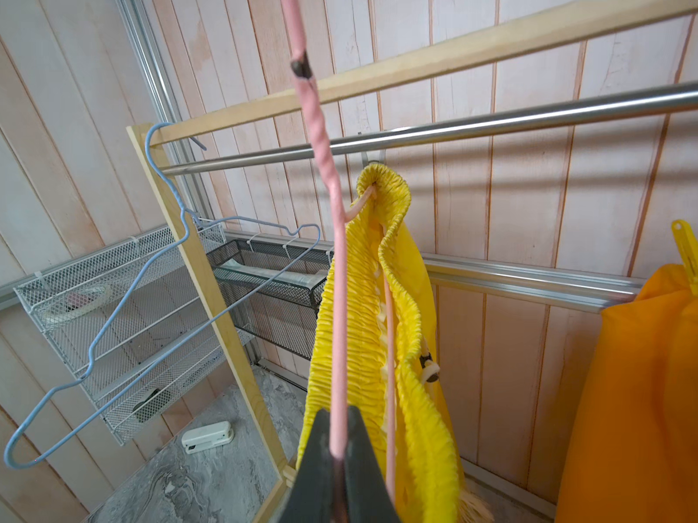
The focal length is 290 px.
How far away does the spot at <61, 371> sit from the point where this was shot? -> 0.545m.
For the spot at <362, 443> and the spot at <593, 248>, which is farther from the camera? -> The spot at <593, 248>.
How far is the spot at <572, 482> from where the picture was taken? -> 0.314m.
